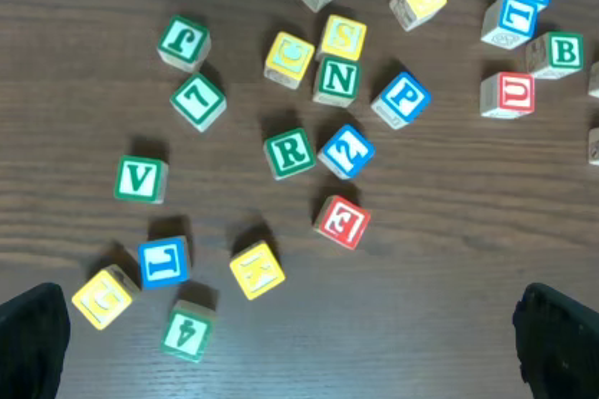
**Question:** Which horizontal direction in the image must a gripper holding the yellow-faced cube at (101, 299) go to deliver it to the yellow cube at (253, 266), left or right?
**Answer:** Right.

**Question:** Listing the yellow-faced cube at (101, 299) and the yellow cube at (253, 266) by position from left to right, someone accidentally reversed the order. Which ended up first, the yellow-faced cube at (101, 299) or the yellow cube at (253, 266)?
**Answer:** The yellow cube.

